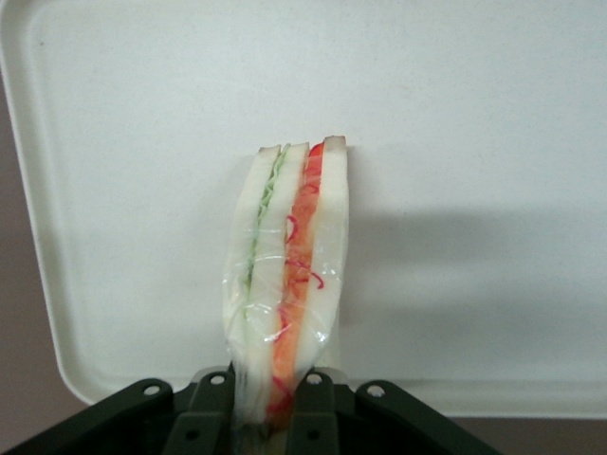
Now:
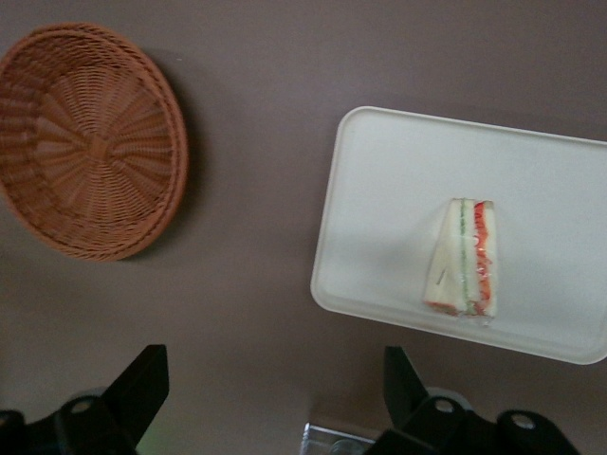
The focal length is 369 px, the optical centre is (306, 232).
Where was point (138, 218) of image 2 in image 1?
out of view
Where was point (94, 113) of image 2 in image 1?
out of view
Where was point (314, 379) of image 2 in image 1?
out of view
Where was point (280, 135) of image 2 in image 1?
out of view
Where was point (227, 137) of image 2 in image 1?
out of view
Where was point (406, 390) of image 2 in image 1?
on the gripper
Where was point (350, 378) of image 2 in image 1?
out of view
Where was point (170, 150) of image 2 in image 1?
out of view
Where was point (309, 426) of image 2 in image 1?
out of view
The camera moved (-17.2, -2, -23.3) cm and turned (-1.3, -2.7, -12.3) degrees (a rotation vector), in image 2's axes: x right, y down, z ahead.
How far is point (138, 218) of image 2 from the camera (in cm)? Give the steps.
Same point in image 1: out of view, so can't triangulate
Depth by eye ~ 50.4 cm
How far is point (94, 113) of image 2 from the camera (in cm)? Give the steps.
Same point in image 1: out of view, so can't triangulate
Depth by eye ~ 49.0 cm
